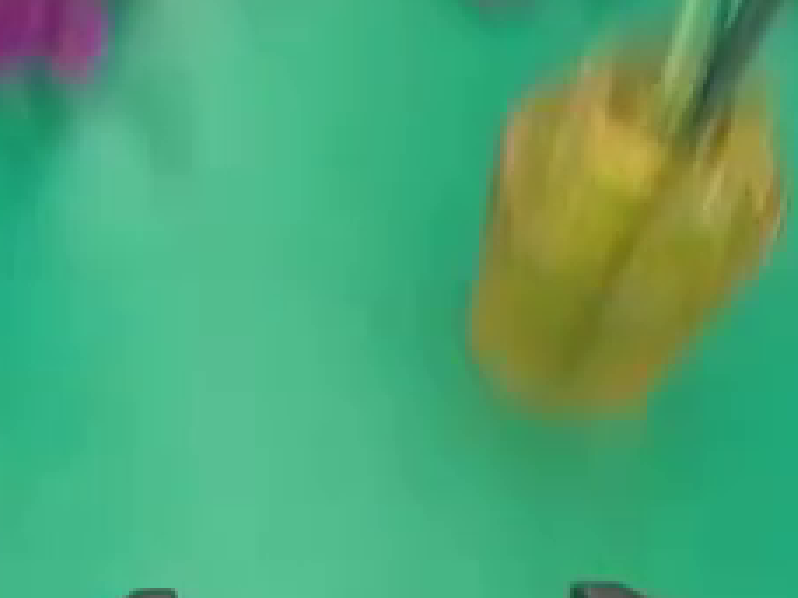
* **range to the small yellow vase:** 27 cm
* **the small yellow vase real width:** 7 cm
